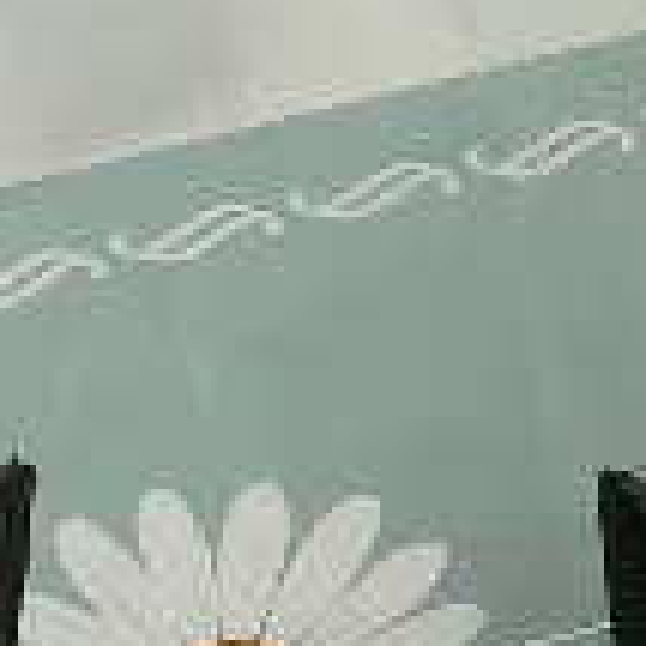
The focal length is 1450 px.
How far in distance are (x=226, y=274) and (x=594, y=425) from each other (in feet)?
0.283

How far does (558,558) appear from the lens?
1.060 feet

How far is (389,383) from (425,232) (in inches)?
1.33

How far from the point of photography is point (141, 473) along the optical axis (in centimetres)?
30.5

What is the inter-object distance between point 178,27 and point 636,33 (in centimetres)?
8.7

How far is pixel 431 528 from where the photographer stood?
1.039 ft

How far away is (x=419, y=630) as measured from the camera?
0.328 metres

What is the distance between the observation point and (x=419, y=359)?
300 mm

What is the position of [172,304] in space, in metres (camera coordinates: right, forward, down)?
(-0.030, 0.290, -0.004)

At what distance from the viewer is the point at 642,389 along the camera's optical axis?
12.13 inches

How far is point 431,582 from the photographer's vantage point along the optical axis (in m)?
0.323

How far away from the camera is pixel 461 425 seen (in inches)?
12.10

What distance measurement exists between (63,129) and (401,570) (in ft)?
0.401

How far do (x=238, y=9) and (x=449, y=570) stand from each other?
0.133m

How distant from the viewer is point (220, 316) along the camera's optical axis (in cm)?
29.2

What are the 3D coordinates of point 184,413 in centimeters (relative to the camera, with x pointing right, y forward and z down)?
(-2.9, 30.0, 1.9)

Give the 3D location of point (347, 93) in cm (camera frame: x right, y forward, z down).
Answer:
(0.5, 27.6, -4.4)

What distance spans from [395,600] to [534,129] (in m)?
0.111
